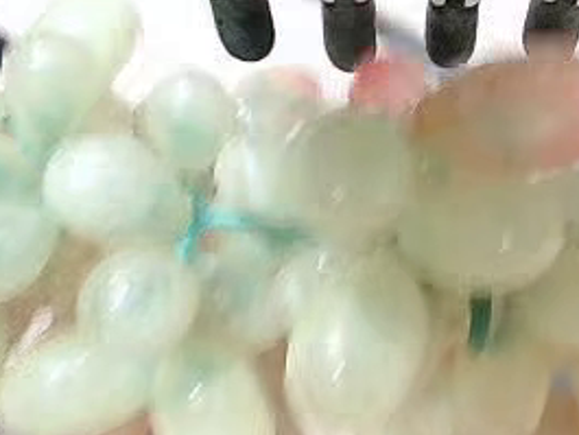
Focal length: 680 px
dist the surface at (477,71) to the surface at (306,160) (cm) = 3.7
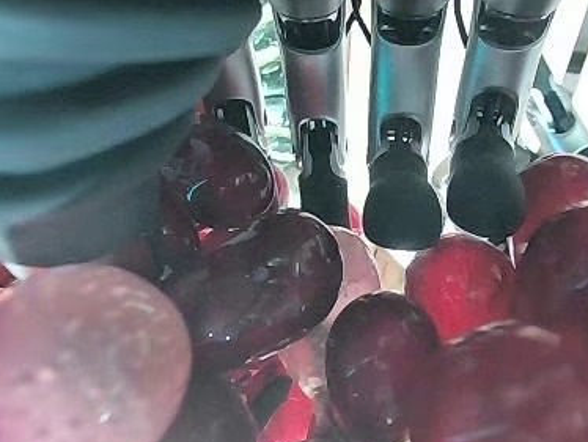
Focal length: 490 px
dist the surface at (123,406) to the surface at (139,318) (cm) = 1.1
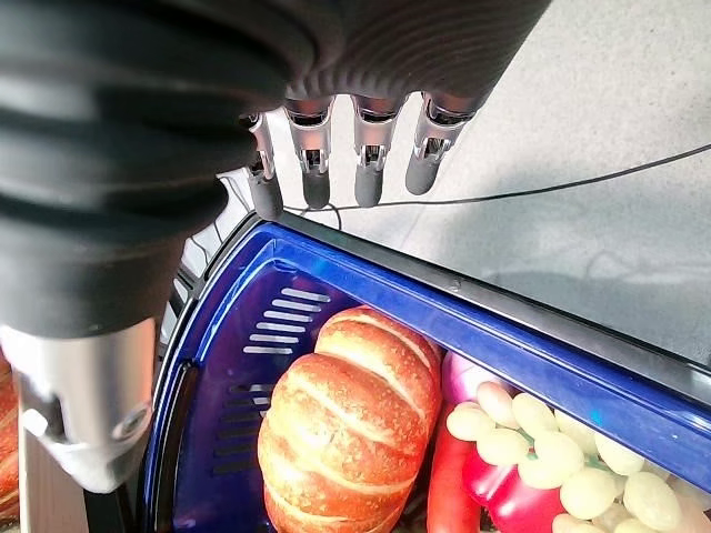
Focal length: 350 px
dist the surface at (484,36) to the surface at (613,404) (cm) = 15.0
